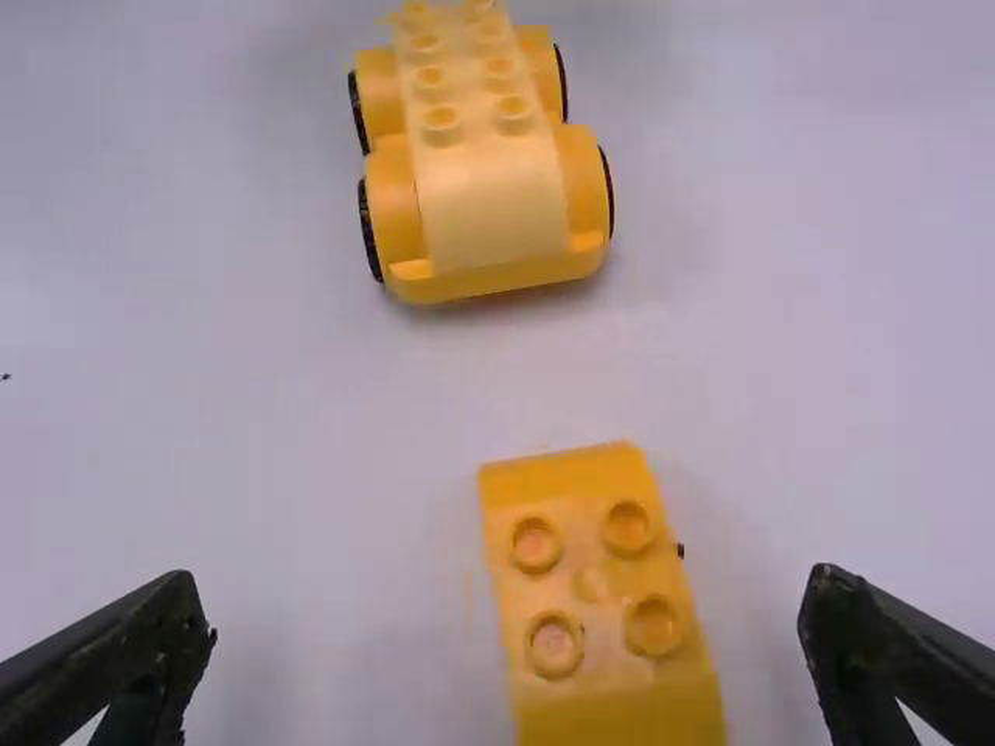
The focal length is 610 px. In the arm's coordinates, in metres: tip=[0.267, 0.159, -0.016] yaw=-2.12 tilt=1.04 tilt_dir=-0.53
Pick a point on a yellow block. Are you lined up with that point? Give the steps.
Yellow block: pixel (610, 667)
Going straight down, the gripper lands at: (504, 604)
Gap right in the image ≈ 0.016 m
Gap up in the image ≈ -0.009 m
Image right, in the arm's axes = (cos(yaw), sin(yaw)) = (cos(-2.12), sin(-2.12)) = (-0.522, -0.853)
Image up, in the arm's axes = (-sin(yaw), cos(yaw)) = (0.853, -0.522)
Move = gap right × image right + gap up × image up = 0.016 × (-0.522, -0.853) + (-0.009) × (0.853, -0.522) = (-0.016, -0.009) m
Goal = tip + move = (0.267, 0.159) + (-0.016, -0.009) = (0.251, 0.150) m
Length of the move = √((-0.016)² + (-0.009)²) = 0.018 m
Lined up (within 0.02 m)? 0.018 < 0.02, so yes
